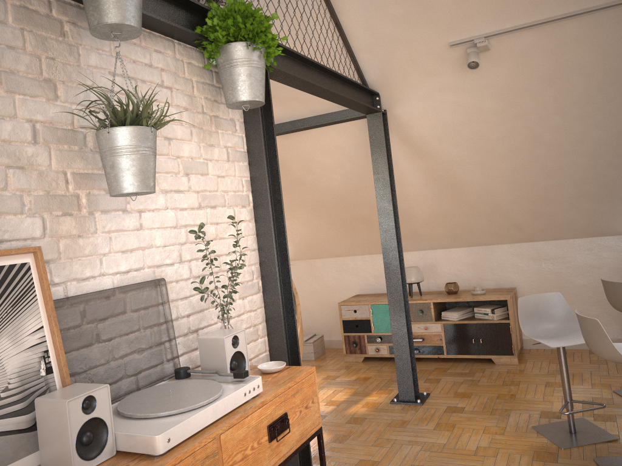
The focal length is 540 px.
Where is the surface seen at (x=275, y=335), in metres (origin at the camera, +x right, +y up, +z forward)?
(-0.17, -0.61, 2.63)

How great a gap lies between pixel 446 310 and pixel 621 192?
1927mm

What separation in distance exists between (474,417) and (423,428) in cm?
39

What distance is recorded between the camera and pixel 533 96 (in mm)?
4066

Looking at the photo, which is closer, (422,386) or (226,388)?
(226,388)

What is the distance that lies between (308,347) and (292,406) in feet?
13.8

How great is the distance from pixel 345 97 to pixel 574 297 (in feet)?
10.7

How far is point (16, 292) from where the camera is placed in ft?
4.79

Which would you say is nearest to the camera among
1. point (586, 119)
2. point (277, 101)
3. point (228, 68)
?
point (228, 68)

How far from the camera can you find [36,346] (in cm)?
147

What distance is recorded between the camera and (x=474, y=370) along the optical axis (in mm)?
4966

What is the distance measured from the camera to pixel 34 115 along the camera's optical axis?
1632 millimetres

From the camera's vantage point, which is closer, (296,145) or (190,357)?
(190,357)

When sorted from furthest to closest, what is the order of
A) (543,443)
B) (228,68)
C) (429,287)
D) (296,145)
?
(429,287) → (296,145) → (543,443) → (228,68)

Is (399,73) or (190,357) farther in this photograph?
(399,73)

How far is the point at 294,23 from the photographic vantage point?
3980 millimetres

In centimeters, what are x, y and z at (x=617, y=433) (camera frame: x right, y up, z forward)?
(191, -140, 336)

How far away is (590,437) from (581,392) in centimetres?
85

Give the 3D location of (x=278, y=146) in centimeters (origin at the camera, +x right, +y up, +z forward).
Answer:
(-31, 60, 508)

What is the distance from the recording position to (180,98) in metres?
2.26

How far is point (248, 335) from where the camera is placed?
250 cm

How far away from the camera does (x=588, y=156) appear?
14.5ft

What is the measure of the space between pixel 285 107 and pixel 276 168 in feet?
6.69
